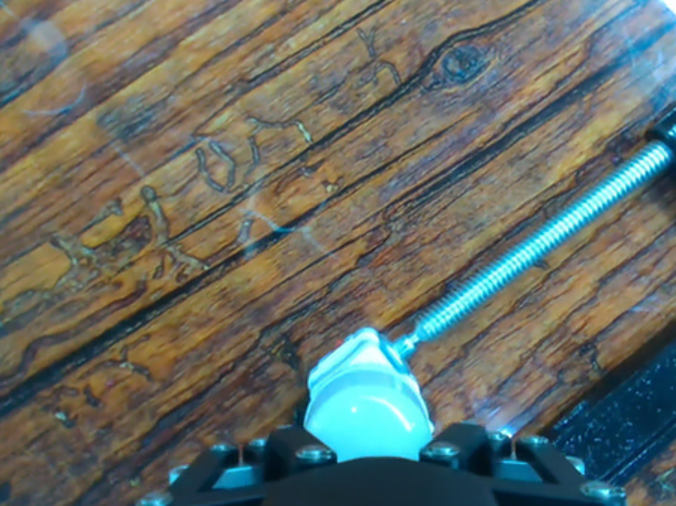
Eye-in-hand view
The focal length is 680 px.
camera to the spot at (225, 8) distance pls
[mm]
Maybe 355 mm.
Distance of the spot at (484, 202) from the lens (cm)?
Maybe 35.4 cm.
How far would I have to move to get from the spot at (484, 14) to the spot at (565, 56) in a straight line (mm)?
Best guess: 49 mm.
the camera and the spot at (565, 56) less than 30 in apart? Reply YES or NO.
YES
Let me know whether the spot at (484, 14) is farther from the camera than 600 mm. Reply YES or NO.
NO
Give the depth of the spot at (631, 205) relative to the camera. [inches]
13.9 in from the camera.
